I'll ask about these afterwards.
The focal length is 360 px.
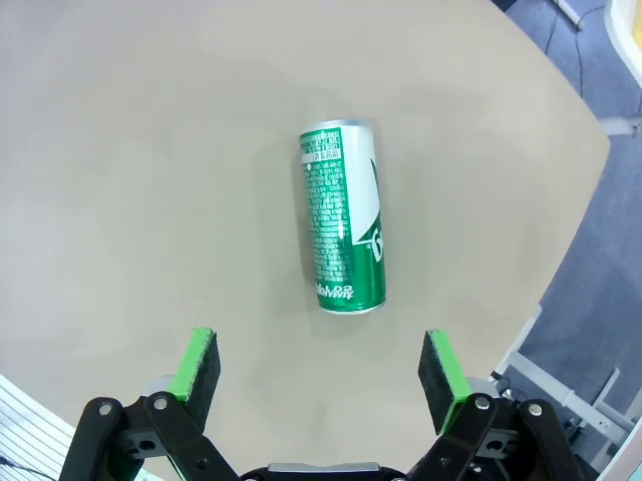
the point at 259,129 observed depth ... 26.6 centimeters
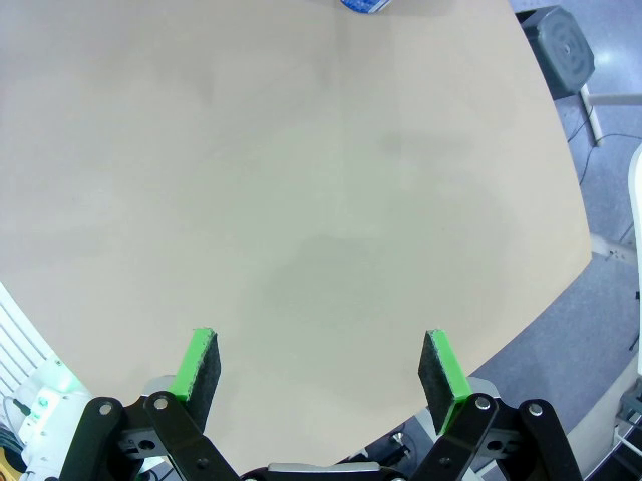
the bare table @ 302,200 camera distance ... 30.1 centimeters
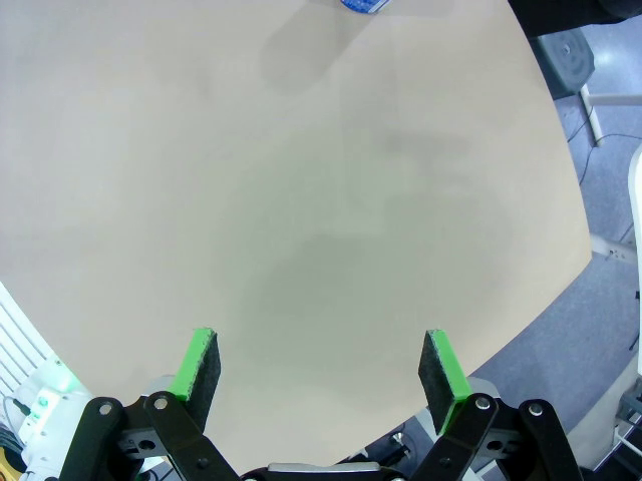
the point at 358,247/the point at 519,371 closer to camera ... the point at 358,247
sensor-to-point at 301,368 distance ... 34.0 centimeters
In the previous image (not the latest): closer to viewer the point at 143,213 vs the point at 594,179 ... the point at 143,213
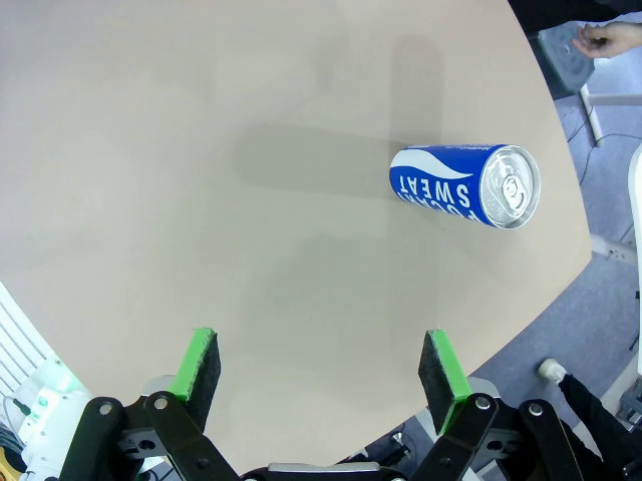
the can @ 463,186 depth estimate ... 20.8 centimeters
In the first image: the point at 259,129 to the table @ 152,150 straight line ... 8.7 centimeters
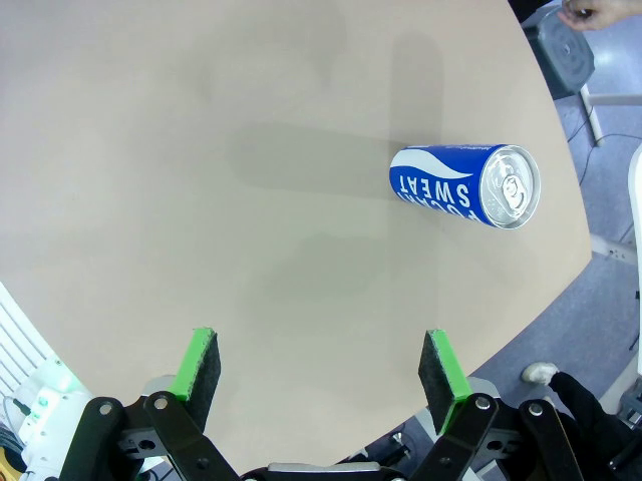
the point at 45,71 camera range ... 21.7 centimeters
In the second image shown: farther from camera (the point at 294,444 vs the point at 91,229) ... the point at 294,444
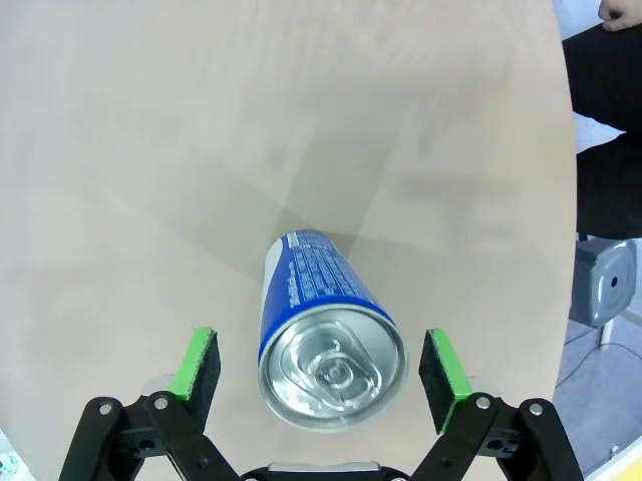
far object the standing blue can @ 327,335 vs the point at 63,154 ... the point at 63,154
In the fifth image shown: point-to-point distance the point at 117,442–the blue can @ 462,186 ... 21.3 centimeters
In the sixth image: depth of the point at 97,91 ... 19.4 centimeters
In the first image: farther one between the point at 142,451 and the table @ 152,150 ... the table @ 152,150
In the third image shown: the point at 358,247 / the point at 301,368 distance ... 13.0 centimeters
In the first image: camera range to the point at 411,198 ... 29.4 centimeters
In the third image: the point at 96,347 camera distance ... 28.5 centimeters
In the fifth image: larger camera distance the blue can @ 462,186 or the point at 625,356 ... the point at 625,356
